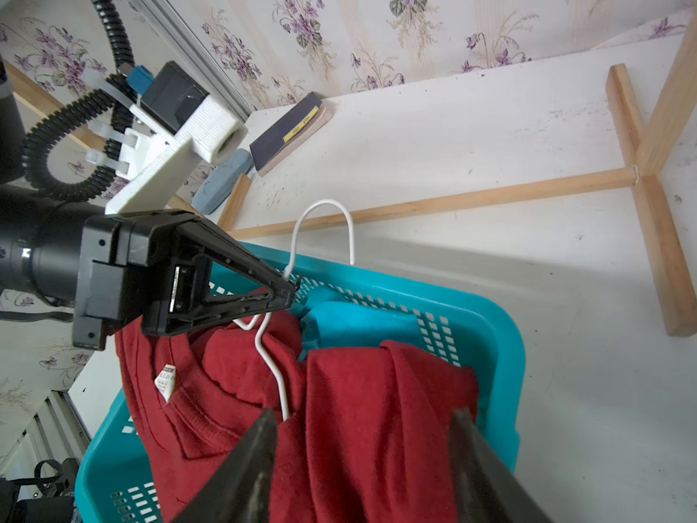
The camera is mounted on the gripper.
What's the 3D distance the red tee at pixel (x=358, y=385) to the basket at pixel (x=499, y=362)?
8.0 cm.
depth of the spot at pixel (x=269, y=134) relative to the red tee at pixel (x=358, y=385), how much more
47.9 cm.
What distance separates the basket at pixel (x=499, y=362) from the camera?
16.0 cm.
As seen in the photo, which lies farther from the camera: the spot at pixel (x=60, y=281) or the spot at pixel (x=259, y=128)?
The spot at pixel (x=259, y=128).
Determine whether the spot at pixel (x=157, y=310) or the spot at pixel (x=620, y=388) is closer to the camera.
The spot at pixel (x=157, y=310).
Report the depth value at the spot at pixel (x=519, y=283).
27.4 cm.
How far is it from the spot at pixel (x=269, y=134) over to the spot at pixel (x=620, y=388)?
67.4 cm.
